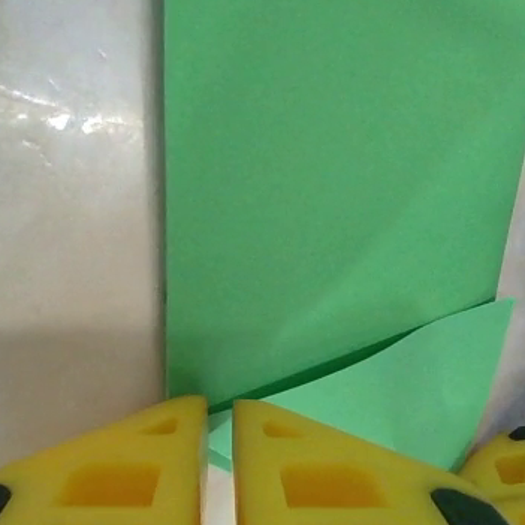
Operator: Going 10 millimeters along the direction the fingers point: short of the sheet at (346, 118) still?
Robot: yep
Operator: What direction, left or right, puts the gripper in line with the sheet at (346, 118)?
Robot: right
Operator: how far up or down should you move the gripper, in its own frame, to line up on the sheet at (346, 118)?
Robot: up 43 millimeters
